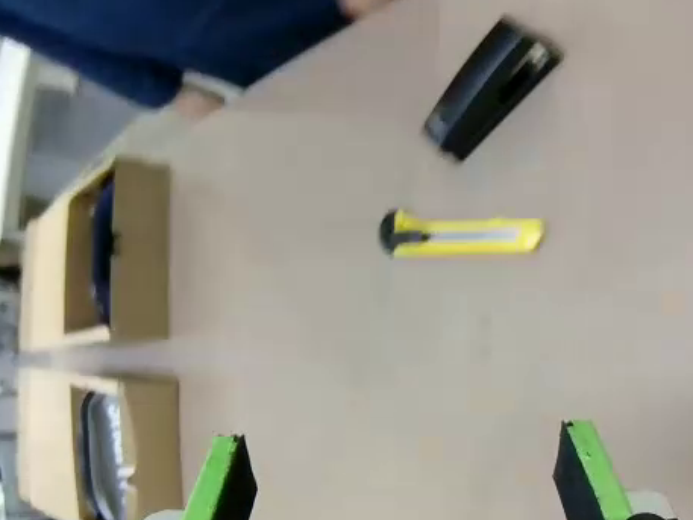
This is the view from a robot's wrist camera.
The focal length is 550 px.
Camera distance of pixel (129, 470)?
24.5 inches
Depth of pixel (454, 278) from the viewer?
17.1 inches
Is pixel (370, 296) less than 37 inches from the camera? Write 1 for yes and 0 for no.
1
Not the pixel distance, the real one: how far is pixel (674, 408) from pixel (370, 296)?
10.7 inches
